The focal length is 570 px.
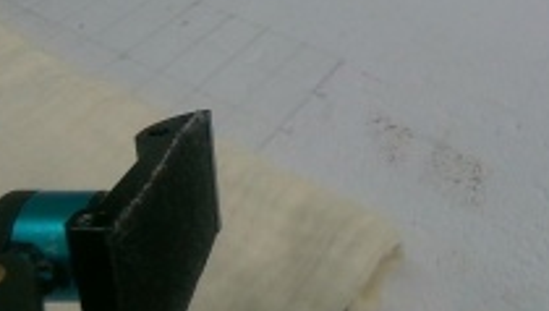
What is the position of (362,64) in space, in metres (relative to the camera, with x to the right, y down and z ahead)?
(0.037, -0.039, 0.238)

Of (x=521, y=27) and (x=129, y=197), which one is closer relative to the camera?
(x=129, y=197)

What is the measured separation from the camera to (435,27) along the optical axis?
0.833 ft

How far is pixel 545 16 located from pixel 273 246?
0.625 feet

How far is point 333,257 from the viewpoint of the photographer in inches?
5.89

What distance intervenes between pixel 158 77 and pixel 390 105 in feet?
0.308

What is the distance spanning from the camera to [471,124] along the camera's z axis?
212mm

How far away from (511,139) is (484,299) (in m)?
0.070

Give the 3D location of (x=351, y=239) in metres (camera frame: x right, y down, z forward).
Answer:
(0.021, 0.022, 0.153)

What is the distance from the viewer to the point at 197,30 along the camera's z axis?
25.6cm

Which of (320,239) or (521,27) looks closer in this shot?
(320,239)

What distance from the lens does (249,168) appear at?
177 mm

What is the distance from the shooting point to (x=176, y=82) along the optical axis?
9.16 inches

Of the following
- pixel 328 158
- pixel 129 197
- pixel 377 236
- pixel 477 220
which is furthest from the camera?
pixel 328 158

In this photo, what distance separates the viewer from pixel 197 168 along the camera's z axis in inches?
4.05

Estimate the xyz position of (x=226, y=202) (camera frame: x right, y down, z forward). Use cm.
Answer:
(-1.3, 1.3, 16.8)

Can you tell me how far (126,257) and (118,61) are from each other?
178 mm

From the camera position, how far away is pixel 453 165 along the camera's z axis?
0.199 metres

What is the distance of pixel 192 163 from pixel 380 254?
2.69 inches

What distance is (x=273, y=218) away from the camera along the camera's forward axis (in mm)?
163

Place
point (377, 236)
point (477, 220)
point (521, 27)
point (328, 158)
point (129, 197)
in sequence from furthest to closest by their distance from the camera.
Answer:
1. point (521, 27)
2. point (328, 158)
3. point (477, 220)
4. point (377, 236)
5. point (129, 197)

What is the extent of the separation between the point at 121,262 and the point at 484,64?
0.662 feet

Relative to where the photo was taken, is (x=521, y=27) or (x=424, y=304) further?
(x=521, y=27)
